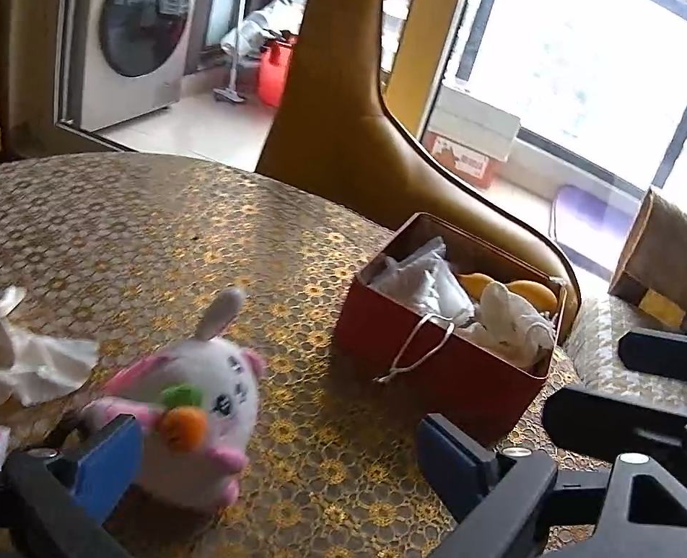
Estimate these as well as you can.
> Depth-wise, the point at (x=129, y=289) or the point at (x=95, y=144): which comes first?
point at (x=129, y=289)
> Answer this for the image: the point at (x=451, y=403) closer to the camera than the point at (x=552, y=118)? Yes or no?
yes
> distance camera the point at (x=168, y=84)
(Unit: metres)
1.95
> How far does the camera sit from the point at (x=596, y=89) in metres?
2.15
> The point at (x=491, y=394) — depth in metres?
0.40
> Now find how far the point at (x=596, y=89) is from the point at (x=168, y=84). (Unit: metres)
1.85
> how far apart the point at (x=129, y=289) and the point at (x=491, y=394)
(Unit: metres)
0.31
